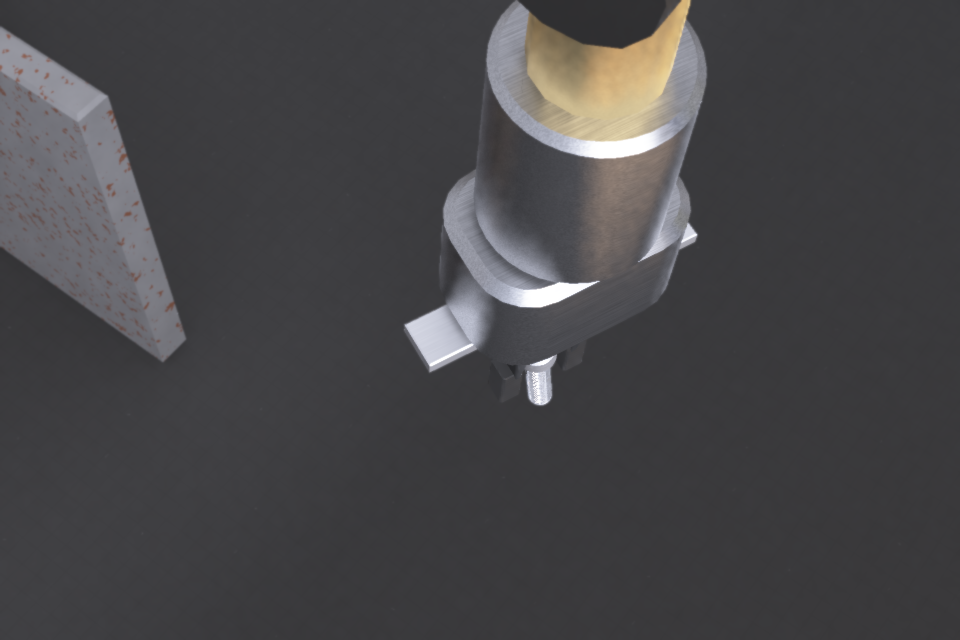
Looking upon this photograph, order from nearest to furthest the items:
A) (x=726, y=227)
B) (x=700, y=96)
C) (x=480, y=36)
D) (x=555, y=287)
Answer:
(x=700, y=96)
(x=555, y=287)
(x=726, y=227)
(x=480, y=36)

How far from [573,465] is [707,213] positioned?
1.131 ft

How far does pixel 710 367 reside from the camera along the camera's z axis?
1668 millimetres

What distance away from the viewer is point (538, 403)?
0.655 m

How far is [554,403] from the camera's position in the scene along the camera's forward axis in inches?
64.87

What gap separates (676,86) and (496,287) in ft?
0.311

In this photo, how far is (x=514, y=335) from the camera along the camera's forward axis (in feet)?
1.715

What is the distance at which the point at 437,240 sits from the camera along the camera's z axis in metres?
1.757

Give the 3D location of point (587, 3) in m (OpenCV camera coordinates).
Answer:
(0.025, -0.074, 0.380)

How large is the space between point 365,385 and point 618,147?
4.074 feet

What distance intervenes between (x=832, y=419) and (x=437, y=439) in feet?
1.310

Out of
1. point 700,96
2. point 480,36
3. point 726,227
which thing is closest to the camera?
point 700,96

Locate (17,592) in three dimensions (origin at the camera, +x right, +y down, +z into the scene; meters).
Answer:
(-0.442, 0.261, 1.546)

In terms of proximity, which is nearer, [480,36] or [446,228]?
[446,228]

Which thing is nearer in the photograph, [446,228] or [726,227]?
[446,228]

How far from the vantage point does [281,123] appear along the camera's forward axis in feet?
6.059

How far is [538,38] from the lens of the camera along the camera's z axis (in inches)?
16.73

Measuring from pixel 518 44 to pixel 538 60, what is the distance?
0.018 meters

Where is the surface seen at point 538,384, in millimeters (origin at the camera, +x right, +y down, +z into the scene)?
(23, 25, 634)

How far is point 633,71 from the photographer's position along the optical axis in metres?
0.420

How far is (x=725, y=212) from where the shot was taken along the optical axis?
1772 mm

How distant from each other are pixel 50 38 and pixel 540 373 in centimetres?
144.7

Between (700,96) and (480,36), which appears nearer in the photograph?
(700,96)
